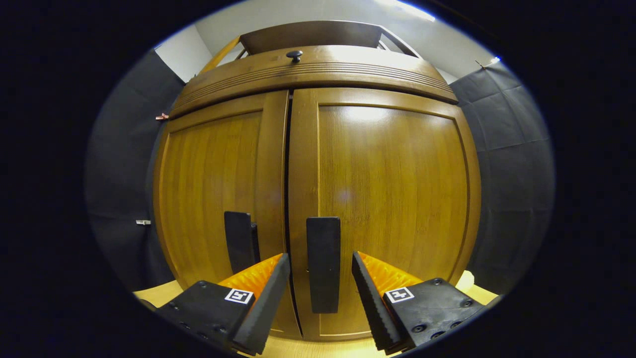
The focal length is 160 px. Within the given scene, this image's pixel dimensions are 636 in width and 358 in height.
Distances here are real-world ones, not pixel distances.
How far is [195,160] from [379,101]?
27.4cm

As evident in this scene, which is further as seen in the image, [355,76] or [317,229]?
[355,76]

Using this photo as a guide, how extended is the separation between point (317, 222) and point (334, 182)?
54 millimetres

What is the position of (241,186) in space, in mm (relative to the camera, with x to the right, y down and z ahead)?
(-93, 5, 177)

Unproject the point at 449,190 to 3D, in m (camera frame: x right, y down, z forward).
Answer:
(0.169, 0.011, 0.156)

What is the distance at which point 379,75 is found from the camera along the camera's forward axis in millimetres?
177

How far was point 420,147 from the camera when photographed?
0.537ft

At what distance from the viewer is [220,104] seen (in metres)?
0.19

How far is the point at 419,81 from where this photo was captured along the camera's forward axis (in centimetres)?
17.3

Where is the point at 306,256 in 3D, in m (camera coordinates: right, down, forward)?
(-0.014, 0.093, 0.161)

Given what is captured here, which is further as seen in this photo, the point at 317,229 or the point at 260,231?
the point at 260,231

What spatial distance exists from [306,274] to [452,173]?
0.24 m

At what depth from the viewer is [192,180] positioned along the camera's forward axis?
18.0 cm

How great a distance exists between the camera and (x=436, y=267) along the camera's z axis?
5.82 inches

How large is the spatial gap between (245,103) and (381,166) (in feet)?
0.68

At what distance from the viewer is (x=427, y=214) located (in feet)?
0.51

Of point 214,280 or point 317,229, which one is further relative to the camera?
point 214,280

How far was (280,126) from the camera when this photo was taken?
18.1cm

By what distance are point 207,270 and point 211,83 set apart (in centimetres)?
37.6

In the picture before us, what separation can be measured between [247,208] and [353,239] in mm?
129

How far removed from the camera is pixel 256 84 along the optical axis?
0.18 m
